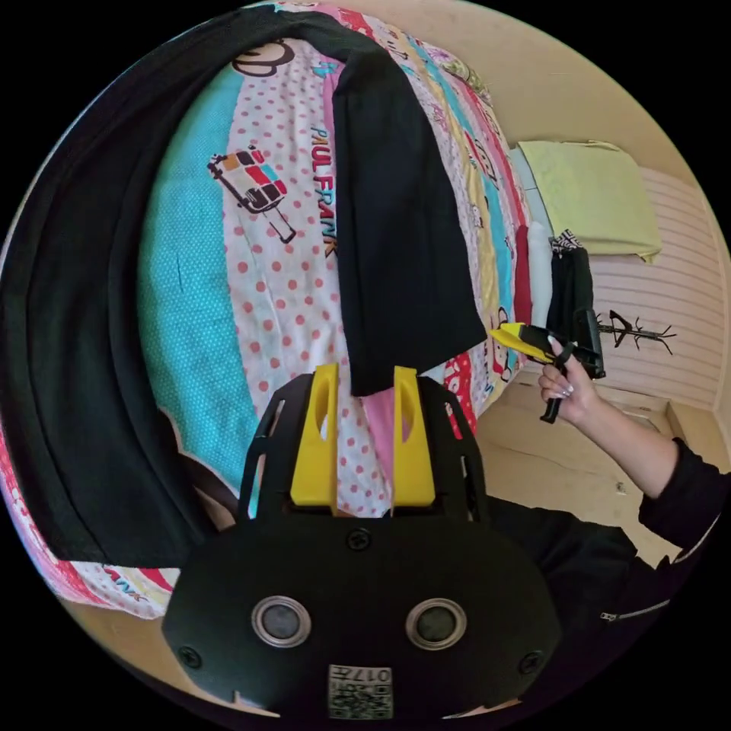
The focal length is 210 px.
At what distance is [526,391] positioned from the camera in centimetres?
180.8

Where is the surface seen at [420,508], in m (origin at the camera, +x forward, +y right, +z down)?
(0.061, 0.017, 0.044)

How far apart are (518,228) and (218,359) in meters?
0.762

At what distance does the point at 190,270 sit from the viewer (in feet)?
0.309

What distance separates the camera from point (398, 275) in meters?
0.203

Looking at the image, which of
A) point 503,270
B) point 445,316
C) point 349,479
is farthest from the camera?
point 503,270

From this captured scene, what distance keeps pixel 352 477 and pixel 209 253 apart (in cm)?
20.5

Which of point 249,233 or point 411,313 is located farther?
point 411,313

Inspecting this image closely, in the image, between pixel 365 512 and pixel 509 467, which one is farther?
pixel 509 467

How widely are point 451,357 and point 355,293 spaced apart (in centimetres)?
15.1

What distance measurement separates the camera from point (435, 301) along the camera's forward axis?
0.237 meters

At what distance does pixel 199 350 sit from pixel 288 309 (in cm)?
6.8

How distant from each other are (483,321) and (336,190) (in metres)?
0.313

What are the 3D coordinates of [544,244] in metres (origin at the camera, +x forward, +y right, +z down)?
(0.406, 0.480, -0.355)

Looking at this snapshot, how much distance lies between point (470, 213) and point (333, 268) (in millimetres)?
317

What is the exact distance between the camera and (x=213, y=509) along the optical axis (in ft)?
0.355

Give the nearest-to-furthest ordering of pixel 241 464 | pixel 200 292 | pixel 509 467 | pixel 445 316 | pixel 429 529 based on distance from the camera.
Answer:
pixel 429 529 < pixel 200 292 < pixel 241 464 < pixel 445 316 < pixel 509 467

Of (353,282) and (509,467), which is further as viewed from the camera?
(509,467)

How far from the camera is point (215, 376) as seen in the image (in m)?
0.115

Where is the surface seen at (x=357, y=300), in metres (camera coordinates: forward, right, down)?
(0.183, -0.011, -0.064)

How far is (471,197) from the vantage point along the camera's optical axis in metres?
0.300

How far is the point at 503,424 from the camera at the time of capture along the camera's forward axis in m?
1.330

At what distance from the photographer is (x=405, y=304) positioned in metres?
0.212
